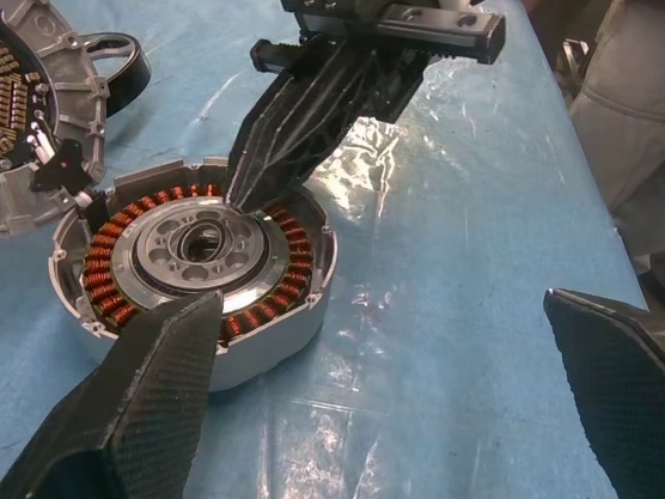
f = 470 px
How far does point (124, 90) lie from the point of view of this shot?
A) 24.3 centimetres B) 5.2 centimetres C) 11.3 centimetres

A)

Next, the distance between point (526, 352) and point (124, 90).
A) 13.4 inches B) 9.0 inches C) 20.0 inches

B)

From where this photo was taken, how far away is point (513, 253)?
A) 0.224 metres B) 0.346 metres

A)

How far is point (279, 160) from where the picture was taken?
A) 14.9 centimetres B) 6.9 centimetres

A)

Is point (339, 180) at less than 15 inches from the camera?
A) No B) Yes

B)

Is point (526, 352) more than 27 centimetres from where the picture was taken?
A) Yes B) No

B)

